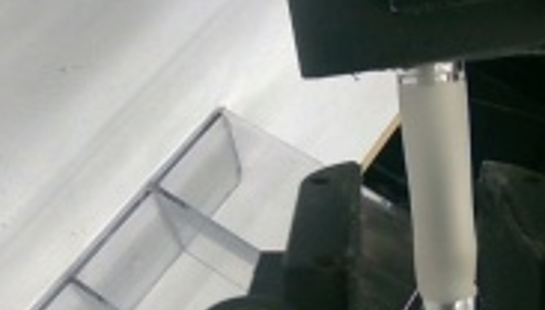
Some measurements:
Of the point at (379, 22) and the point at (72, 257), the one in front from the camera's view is the point at (379, 22).
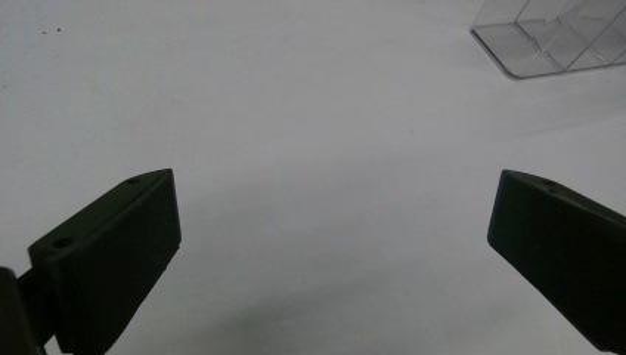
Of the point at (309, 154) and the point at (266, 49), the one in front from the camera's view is the point at (309, 154).
